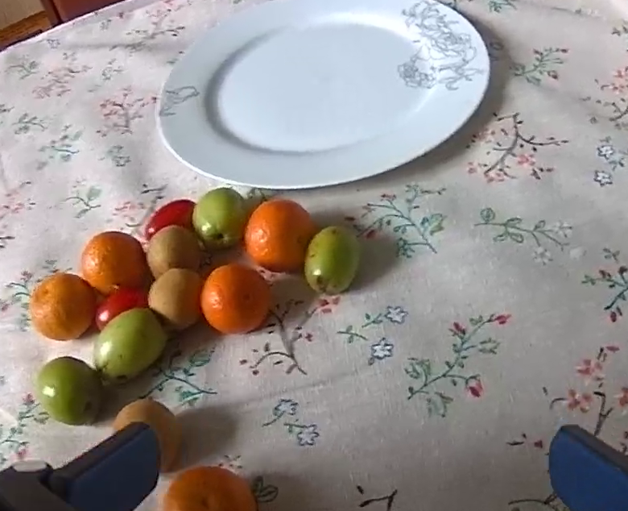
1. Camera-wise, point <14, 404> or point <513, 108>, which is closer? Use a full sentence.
Of point <14, 404> and point <513, 108>, nearest the camera position is point <14, 404>.
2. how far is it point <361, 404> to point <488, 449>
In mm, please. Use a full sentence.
Going straight from point <361, 404> to point <488, 449> covers 53 mm.
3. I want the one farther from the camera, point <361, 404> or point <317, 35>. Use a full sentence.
Measured from the camera, the farther of point <361, 404> and point <317, 35> is point <317, 35>.
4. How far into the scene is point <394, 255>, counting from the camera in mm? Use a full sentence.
The depth of point <394, 255> is 274 mm.
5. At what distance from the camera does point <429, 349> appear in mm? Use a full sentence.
The camera is separated from point <429, 349> by 240 mm.
